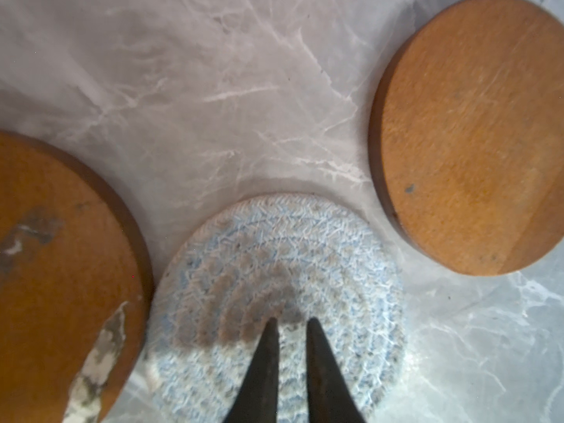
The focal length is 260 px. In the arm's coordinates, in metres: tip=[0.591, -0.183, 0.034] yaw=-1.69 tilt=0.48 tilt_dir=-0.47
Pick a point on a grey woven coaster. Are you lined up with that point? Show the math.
Grey woven coaster: at (285, 256)
Spot straight below the gripper: (287, 324)
Offset right in the image ≈ -0.001 m
Offset up in the image ≈ 0.025 m
Image right, in the arm's axes = (cos(yaw), sin(yaw)) = (cos(-1.69), sin(-1.69)) = (-0.119, -0.993)
Image up, in the arm's axes = (-sin(yaw), cos(yaw)) = (0.993, -0.119)
Move = offset right × image right + offset up × image up = -0.001 × (-0.119, -0.993) + 0.025 × (0.993, -0.119) = (0.025, -0.002) m
Target = tip + move = (0.591, -0.183) + (0.025, -0.002) = (0.616, -0.185) m
Length of the move = √(0.025² + (-0.002)²) = 0.025 m
Lined up (within 0.02 m)? 0.025 ≥ 0.02, so no
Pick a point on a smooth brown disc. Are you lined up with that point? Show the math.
Smooth brown disc: at (485, 138)
Spot straight below the gripper: (287, 324)
Offset right in the image ≈ 0.083 m
Offset up in the image ≈ 0.069 m
Image right, in the arm's axes = (cos(yaw), sin(yaw)) = (cos(-1.69), sin(-1.69)) = (-0.119, -0.993)
Image up, in the arm's axes = (-sin(yaw), cos(yaw)) = (0.993, -0.119)
Move = offset right × image right + offset up × image up = 0.083 × (-0.119, -0.993) + 0.069 × (0.993, -0.119) = (0.059, -0.091) m
Target = tip + move = (0.591, -0.183) + (0.059, -0.091) = (0.650, -0.274) m
Length of the move = √(0.059² + (-0.091)²) = 0.108 m
Lined up (within 0.02 m)? 0.108 ≥ 0.02, so no
